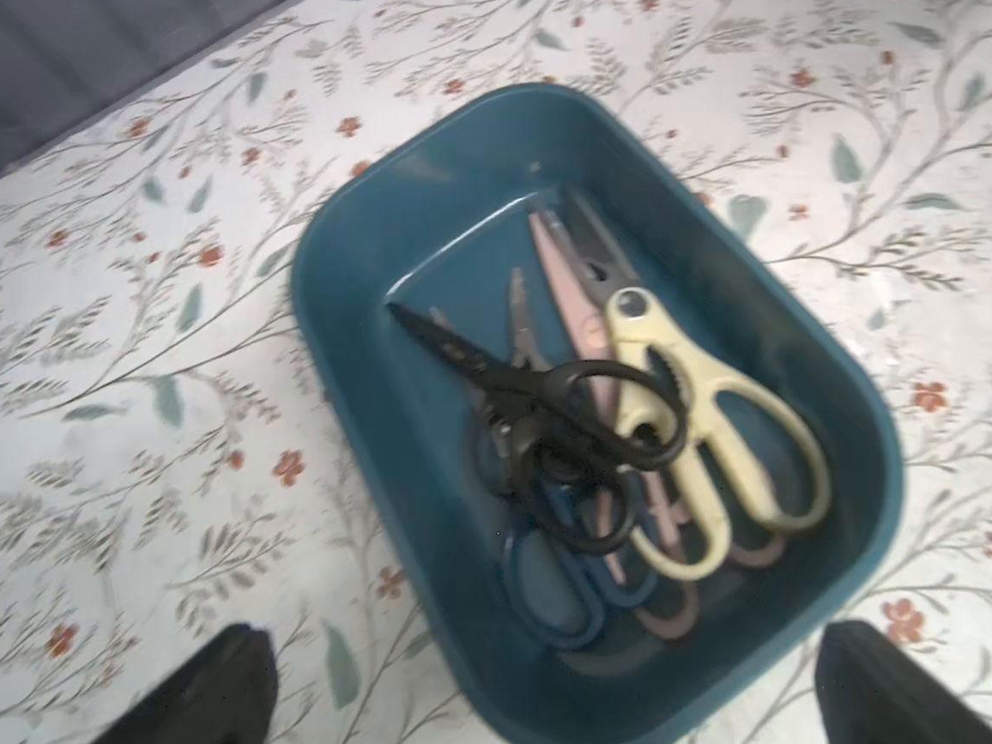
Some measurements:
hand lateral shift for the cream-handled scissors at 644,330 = right by 5 cm
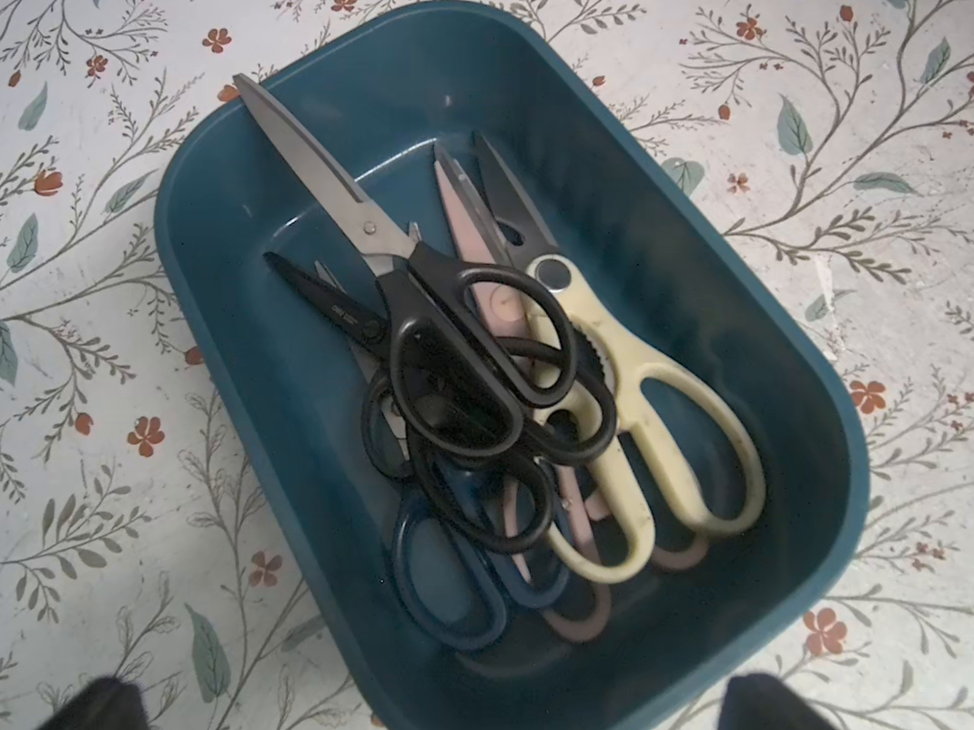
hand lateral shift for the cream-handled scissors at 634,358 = right by 8 cm
